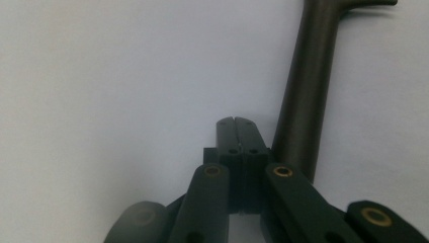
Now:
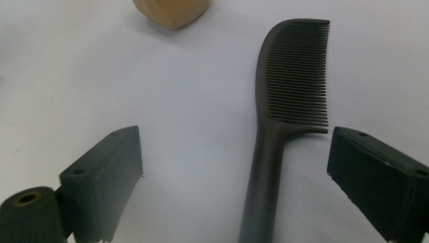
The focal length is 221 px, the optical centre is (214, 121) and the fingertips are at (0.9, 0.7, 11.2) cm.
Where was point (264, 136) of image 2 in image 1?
[315, 8]
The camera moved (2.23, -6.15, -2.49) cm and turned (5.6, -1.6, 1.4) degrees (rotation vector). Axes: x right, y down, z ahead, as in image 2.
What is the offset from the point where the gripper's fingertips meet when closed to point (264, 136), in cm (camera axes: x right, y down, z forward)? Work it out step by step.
Same point in image 1: (315, 8)
Lens distortion: small
Without the rotation = (315, 8) rotated by (-5.6, 1.6, -1.4) degrees = (315, 30)
Disparity in y = 30 − 136 = -106 px
Pixels from centre = 30 − 121 = -91 px
Depth = (focal length × move down − pixels from centre × move ahead) ÷ disparity = (221 × (-6.15) − (-91) × (-2.49)) ÷ (-106) = (-1359.15 − 226.59) ÷ (-106) = -1585.74 ÷ (-106) = 15.0 cm
Right of the camera = (x − centre x) × depth ÷ focal length = (264 − 214) × 15.0 ÷ 221 = 3.4 cm
Down from the camera = (y − centre y) × depth ÷ focal length = (136 − 121) × 15.0 ÷ 221 = 1.0 cm
Offset = (right, down, depth) − fingertips = (3.4, 1.0, 15.0) − (0.9, 0.7, 11.2) = (2.5, 0.3, 3.8) cm
Between the fingers? no
